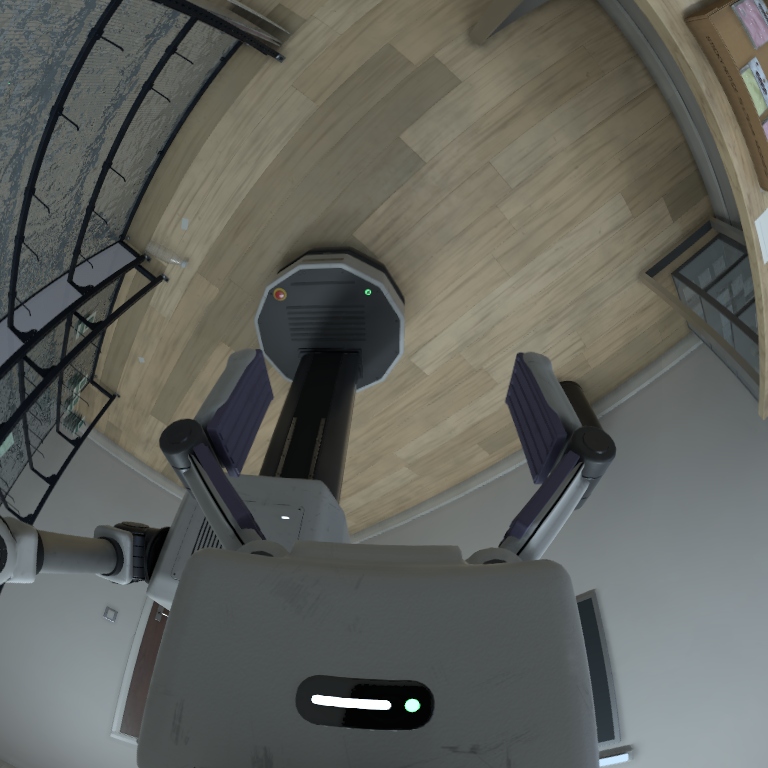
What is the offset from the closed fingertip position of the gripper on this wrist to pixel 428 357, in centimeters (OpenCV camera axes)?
(20.1, -11.7, 146.5)

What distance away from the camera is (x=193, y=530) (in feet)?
1.662

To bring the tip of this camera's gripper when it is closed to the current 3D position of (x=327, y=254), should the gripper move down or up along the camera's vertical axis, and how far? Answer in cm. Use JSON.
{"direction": "up", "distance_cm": 44.7}

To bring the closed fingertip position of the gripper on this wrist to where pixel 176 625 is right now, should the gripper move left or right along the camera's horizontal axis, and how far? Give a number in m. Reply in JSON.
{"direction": "left", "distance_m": 0.035}

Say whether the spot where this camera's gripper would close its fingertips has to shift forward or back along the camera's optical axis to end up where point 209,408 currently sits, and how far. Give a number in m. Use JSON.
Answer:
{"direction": "back", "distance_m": 0.034}

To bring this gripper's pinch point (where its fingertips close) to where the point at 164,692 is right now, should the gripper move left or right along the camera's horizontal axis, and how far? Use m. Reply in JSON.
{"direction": "left", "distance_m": 0.035}

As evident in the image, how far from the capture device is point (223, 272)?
53.59 inches

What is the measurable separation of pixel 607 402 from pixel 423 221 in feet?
4.453

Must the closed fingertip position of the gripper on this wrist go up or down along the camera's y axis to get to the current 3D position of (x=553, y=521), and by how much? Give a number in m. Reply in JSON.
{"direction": "down", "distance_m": 0.039}

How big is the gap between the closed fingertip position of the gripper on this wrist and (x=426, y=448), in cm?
190.4

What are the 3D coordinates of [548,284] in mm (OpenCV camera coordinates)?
(693, -419, 1341)

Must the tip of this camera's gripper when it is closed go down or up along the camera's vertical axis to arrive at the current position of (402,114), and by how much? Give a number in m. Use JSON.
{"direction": "up", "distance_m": 0.922}

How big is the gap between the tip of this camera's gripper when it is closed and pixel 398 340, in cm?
113.1

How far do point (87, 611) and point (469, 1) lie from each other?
3571 mm

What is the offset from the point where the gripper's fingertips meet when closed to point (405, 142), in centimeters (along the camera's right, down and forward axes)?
(7.3, -83.8, 89.9)

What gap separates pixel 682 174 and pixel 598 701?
2174 mm

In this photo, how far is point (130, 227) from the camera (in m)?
1.202

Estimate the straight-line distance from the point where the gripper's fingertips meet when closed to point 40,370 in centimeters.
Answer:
125.6

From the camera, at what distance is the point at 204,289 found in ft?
4.627

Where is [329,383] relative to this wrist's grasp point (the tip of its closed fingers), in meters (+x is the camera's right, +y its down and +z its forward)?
(-0.178, 0.002, 1.002)
